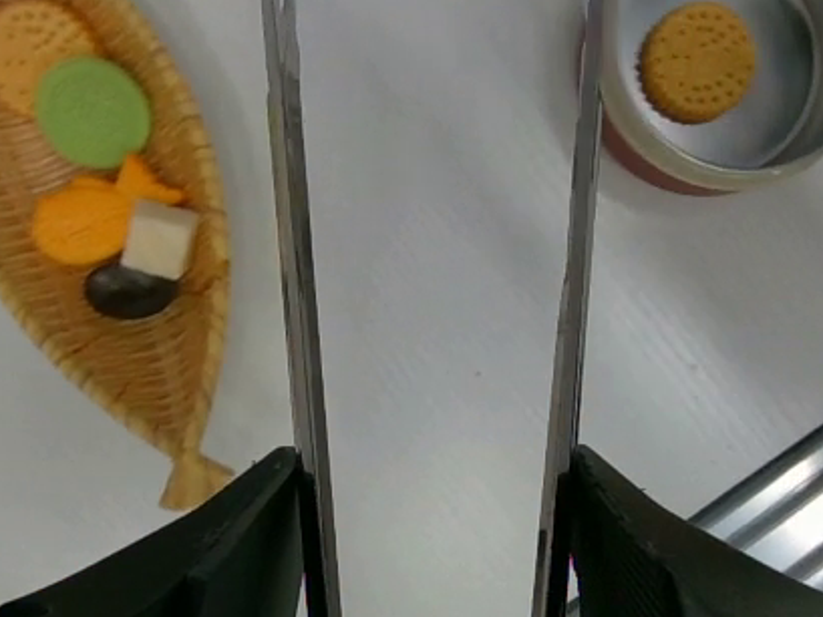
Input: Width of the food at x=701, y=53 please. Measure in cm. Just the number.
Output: 4.9
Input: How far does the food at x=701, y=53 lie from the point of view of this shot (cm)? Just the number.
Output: 33.5
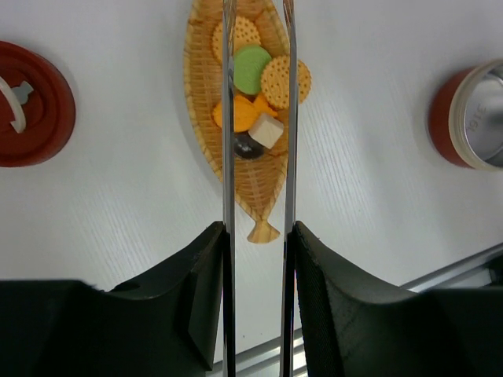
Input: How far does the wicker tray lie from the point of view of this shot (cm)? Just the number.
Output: 31.5
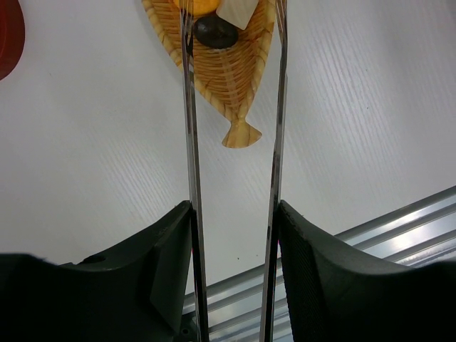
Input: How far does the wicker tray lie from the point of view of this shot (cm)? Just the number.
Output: 23.5
